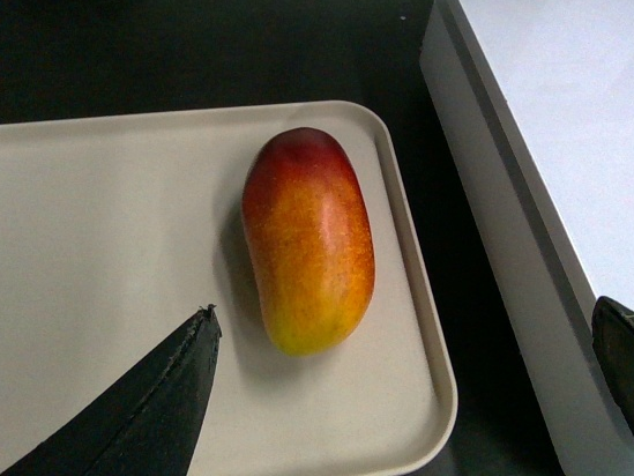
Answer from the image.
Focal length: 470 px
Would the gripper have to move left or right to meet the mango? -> left
